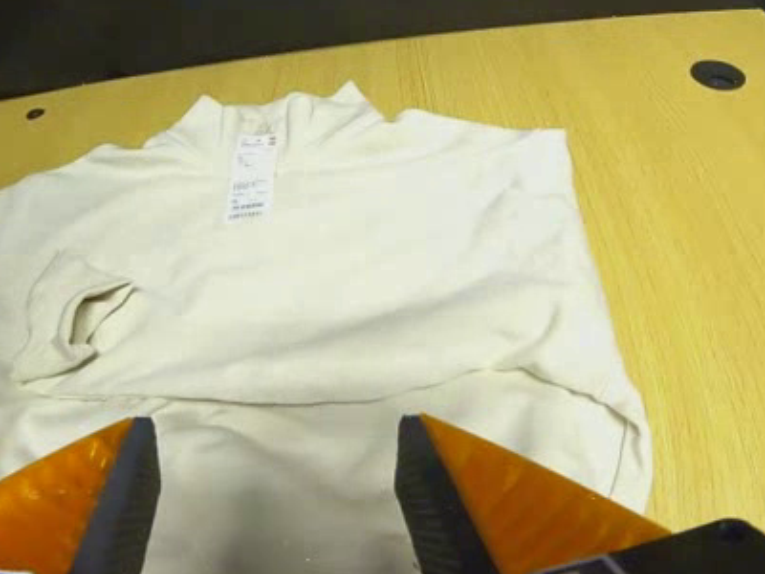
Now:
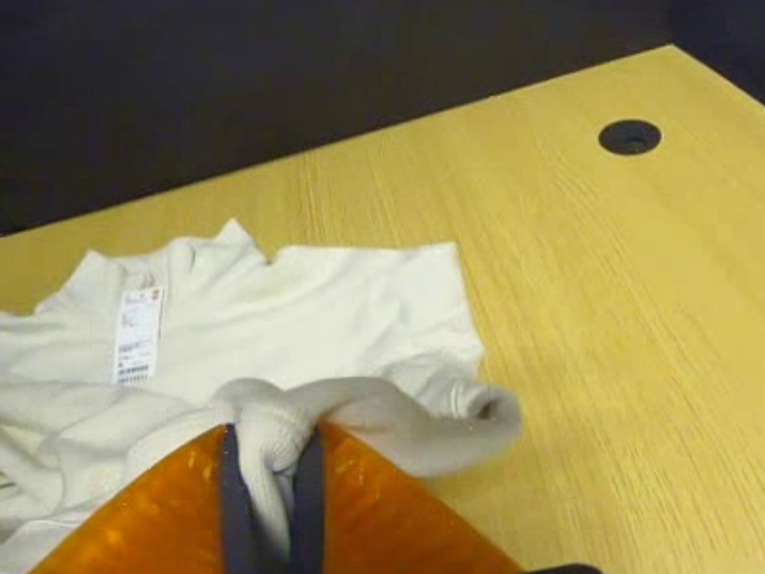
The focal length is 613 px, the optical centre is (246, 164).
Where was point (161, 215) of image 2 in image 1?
[270, 75]
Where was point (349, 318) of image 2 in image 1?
[465, 179]
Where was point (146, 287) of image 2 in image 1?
[262, 134]
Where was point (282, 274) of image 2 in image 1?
[400, 134]
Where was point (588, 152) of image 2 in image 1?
[680, 79]
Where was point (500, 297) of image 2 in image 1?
[600, 182]
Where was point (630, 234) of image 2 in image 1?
[711, 152]
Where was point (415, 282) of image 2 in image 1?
[528, 157]
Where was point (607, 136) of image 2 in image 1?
[697, 70]
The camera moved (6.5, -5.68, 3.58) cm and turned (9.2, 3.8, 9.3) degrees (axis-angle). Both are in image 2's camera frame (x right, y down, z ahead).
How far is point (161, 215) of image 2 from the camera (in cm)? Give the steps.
Match in image 1: (270, 75)
Lens distortion: too large to triangulate
Estimated depth ≈ 60.5 cm
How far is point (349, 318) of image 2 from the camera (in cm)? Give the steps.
Match in image 1: (465, 179)
Lens distortion: too large to triangulate
Estimated depth ≈ 37.7 cm
